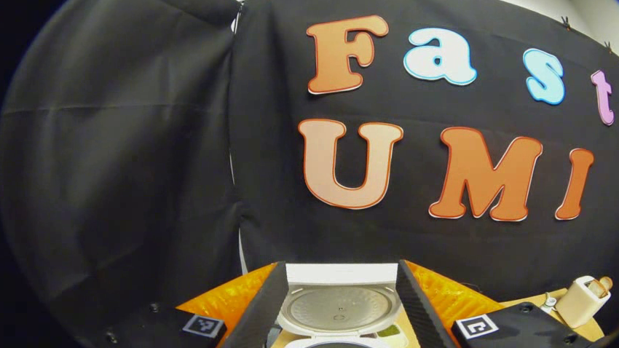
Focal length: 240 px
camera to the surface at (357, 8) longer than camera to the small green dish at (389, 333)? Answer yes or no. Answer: yes
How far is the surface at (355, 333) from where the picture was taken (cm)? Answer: 37.0 cm
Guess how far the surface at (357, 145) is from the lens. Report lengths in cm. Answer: 66.7 cm
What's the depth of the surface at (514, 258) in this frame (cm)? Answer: 51.9 cm
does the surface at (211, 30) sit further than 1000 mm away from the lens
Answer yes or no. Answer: no
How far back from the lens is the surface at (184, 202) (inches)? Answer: 25.9 in
